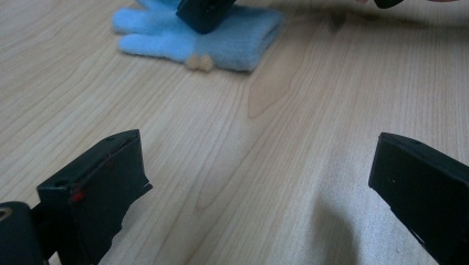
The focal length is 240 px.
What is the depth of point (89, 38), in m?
0.189
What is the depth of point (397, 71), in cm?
15.8
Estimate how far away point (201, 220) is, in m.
0.107
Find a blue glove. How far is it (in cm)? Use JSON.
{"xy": [230, 49], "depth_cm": 15.2}
